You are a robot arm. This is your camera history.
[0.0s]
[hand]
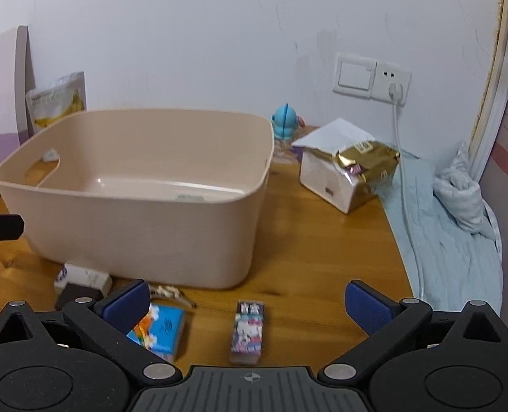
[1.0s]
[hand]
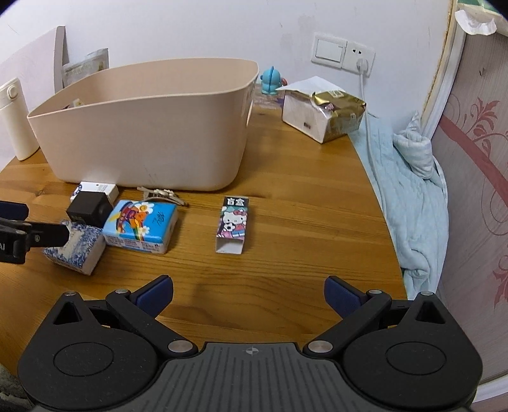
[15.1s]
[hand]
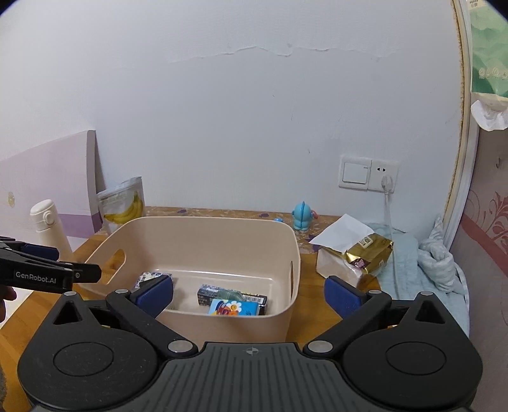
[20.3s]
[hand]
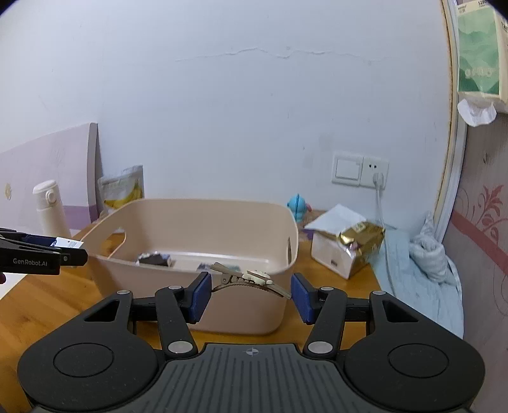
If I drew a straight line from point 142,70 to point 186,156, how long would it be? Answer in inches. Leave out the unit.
12.9
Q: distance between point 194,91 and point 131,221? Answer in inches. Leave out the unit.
16.4
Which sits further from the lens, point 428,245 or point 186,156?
point 186,156
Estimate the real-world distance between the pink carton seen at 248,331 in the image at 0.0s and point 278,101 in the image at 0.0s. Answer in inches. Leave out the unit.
21.0
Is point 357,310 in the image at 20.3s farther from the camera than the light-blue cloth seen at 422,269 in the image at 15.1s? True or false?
false
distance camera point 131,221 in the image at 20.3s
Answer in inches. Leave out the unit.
15.9
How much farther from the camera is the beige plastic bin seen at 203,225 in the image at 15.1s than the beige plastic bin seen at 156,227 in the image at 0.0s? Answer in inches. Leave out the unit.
6.5
